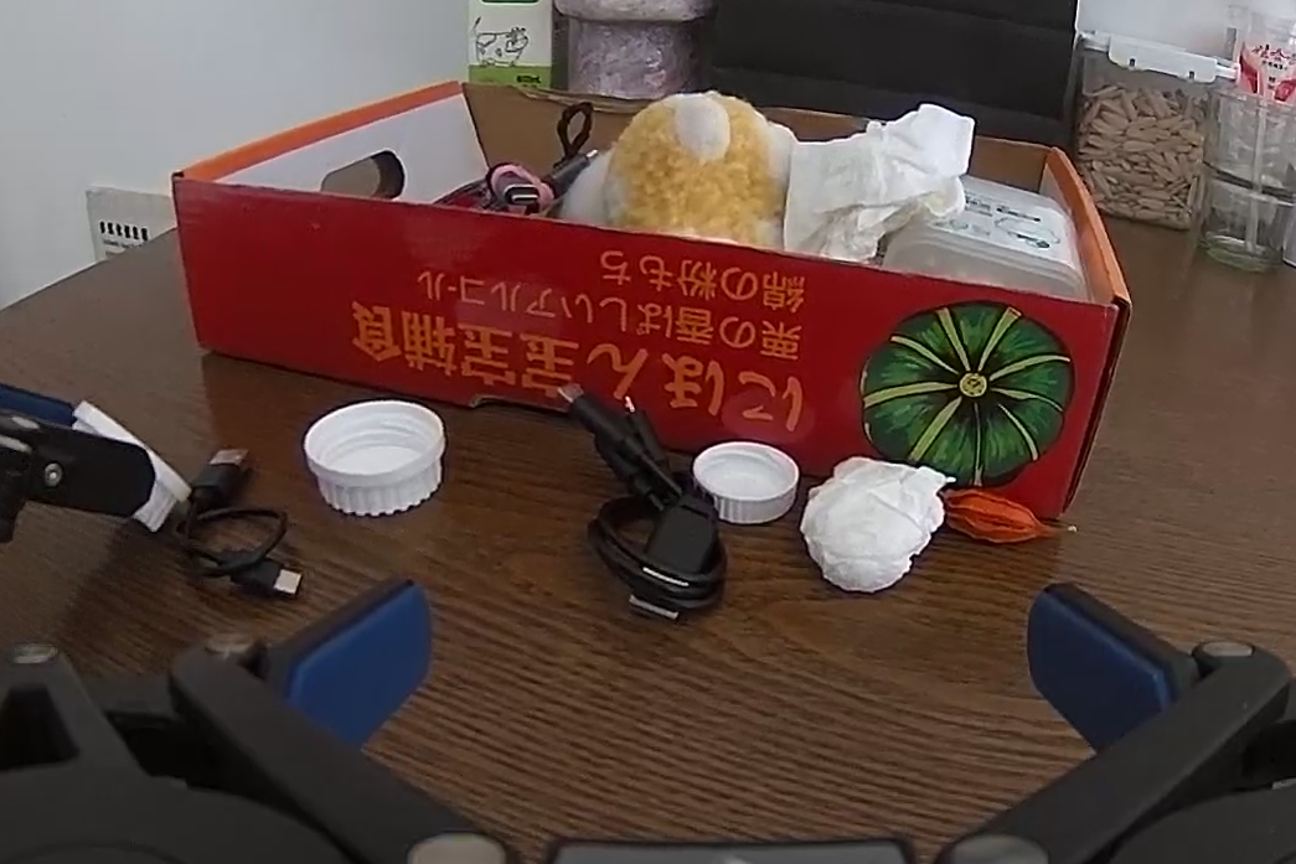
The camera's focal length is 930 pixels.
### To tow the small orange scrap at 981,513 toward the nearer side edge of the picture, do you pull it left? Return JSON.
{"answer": "no"}

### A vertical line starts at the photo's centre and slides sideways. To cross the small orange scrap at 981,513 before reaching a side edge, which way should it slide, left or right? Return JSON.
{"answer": "right"}

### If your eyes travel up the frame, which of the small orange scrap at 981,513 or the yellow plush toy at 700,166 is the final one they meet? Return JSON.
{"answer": "the yellow plush toy"}

